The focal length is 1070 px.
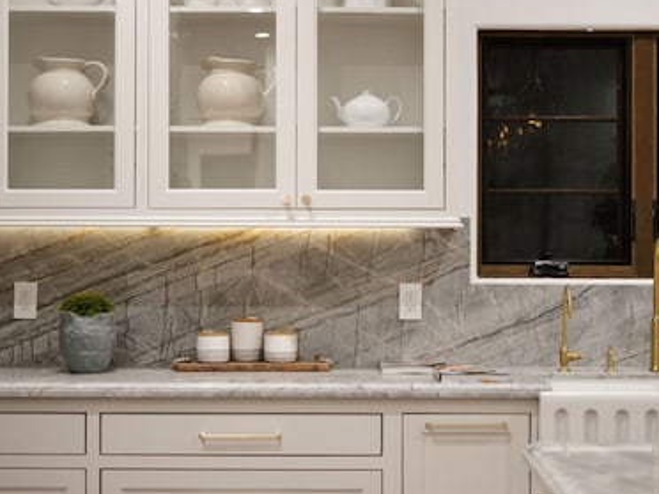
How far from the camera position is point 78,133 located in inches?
125

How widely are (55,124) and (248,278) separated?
790 millimetres

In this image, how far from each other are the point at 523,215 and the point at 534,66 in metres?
0.50

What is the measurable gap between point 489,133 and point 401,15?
0.56m

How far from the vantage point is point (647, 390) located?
10.7ft

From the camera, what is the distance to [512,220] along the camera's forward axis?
11.7ft

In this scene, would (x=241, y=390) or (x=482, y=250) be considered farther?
(x=482, y=250)

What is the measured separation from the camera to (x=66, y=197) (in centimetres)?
314

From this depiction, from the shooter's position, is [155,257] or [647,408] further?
[155,257]

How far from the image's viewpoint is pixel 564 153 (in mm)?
3571

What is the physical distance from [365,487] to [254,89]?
1212mm

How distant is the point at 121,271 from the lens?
11.4 ft

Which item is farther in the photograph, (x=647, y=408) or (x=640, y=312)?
(x=640, y=312)

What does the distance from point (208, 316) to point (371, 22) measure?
1.07 metres

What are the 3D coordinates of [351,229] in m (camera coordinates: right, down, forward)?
(0.07, -0.05, 3.31)

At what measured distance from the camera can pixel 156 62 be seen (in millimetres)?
3158

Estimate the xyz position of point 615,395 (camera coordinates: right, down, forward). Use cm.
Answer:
(78, 41, 293)

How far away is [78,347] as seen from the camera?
3.13 metres

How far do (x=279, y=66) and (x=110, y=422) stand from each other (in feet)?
3.76

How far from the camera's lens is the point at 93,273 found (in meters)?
3.47

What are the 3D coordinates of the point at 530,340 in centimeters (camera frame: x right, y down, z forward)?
(66, 31, 349)
